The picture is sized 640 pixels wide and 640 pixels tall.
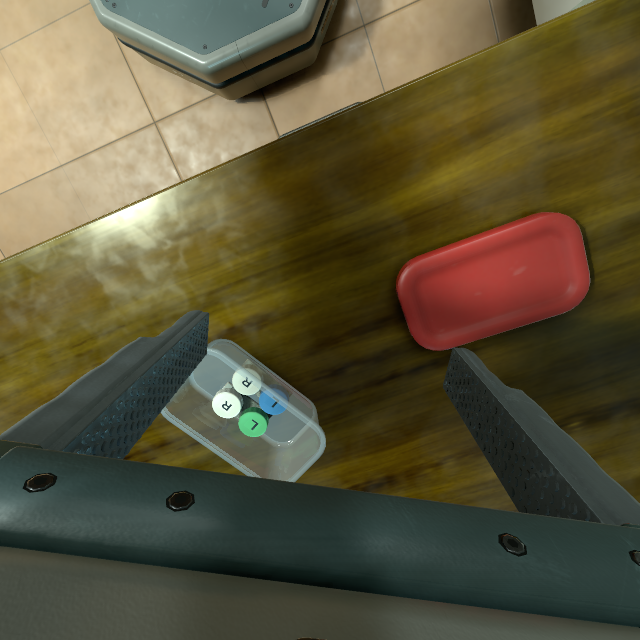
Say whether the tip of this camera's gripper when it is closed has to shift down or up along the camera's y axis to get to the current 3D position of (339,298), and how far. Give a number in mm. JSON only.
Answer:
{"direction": "up", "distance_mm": 38}

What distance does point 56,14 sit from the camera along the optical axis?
3.221ft

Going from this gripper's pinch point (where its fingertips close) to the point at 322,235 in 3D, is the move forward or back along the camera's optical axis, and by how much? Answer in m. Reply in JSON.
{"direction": "forward", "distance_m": 0.170}

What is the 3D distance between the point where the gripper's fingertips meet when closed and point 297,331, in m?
0.201

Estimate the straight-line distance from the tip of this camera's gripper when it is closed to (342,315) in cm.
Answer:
19.4

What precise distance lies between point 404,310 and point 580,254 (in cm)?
16.3

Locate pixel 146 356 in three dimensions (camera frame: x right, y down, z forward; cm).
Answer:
(-6.3, 1.3, 14.1)

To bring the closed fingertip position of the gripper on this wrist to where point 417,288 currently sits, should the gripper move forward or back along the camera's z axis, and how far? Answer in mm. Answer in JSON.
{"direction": "forward", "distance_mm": 168}

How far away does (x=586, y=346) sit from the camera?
0.403 m

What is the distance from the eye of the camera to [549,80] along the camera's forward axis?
33.4 cm

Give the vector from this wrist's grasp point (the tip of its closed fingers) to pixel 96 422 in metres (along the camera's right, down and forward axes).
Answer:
(-0.065, 0.011, -0.103)

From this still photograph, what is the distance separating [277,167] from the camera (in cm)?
36.0

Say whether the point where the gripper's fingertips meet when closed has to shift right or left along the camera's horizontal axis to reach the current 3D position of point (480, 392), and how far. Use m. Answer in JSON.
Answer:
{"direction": "right", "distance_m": 0.064}

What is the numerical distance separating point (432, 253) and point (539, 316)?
12.0 centimetres

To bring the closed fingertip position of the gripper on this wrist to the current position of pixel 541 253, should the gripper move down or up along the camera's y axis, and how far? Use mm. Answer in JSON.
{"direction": "up", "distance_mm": 77}

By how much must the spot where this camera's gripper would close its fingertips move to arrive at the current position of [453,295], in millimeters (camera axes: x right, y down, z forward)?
(125, -40, 167)

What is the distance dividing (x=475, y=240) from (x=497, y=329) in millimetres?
91

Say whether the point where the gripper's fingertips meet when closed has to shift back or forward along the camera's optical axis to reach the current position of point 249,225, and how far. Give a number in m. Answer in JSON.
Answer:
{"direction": "forward", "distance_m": 0.169}

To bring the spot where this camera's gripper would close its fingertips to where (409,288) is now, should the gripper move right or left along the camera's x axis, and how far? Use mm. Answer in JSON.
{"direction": "right", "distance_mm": 81}

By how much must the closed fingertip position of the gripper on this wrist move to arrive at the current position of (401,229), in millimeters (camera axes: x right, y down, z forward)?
(74, -104, 166)
